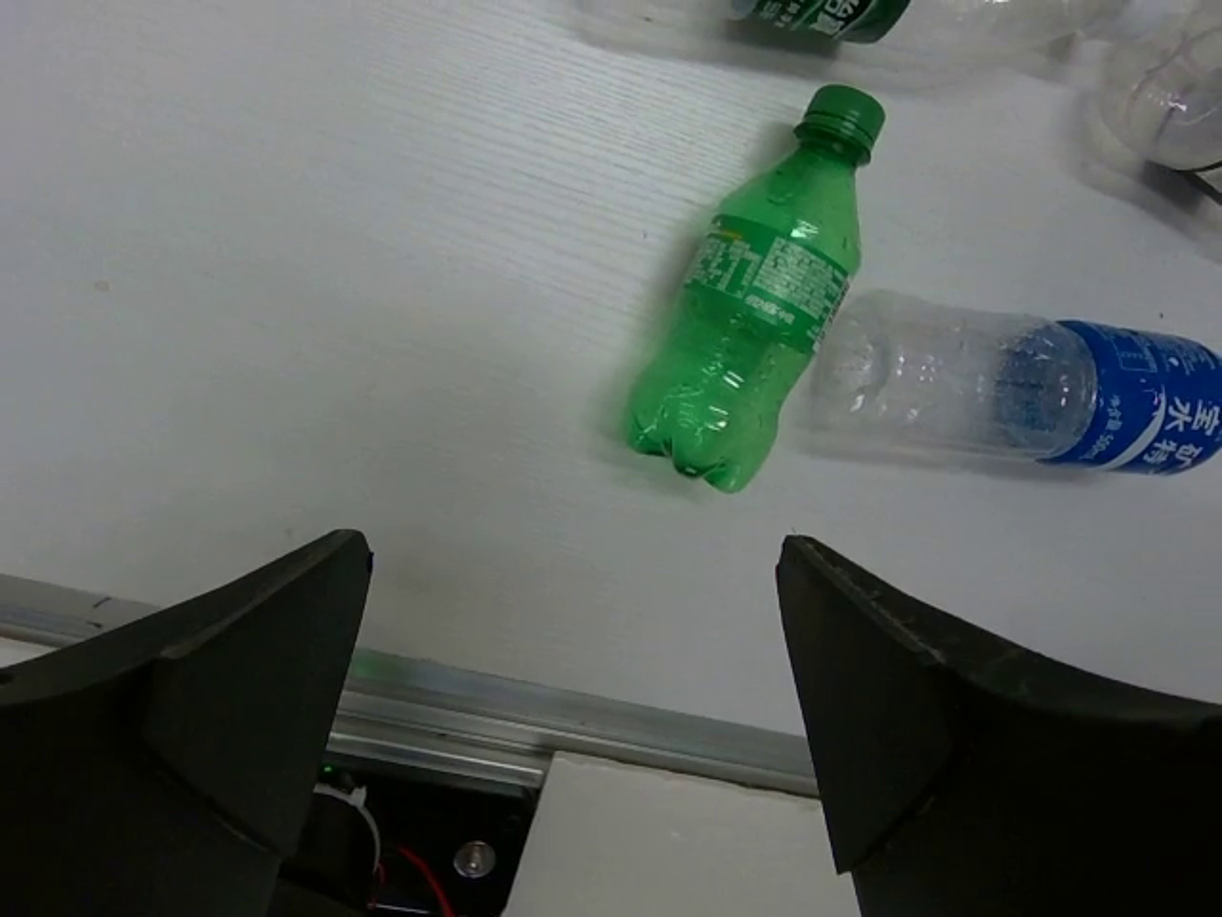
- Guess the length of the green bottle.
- Best guess, 6 inches.
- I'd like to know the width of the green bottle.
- roughly 2 inches
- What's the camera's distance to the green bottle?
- Estimated at 11 inches.
